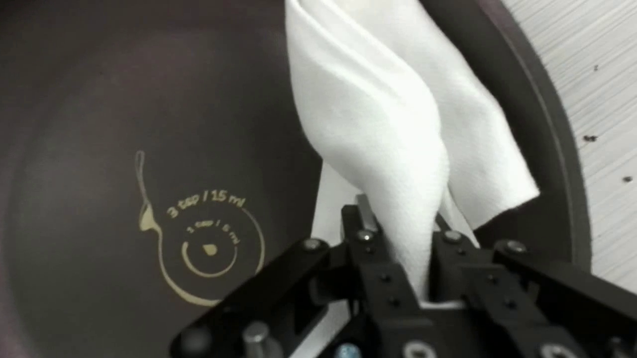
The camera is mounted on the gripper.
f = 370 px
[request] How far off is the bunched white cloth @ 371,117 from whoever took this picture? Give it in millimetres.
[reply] Approx. 139 mm
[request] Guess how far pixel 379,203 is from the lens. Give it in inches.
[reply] Approx. 5.4 in
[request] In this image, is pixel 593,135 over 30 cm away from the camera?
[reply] No
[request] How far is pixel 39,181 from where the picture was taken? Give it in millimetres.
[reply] Approx. 202 mm
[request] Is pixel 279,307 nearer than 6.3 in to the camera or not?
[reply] Yes
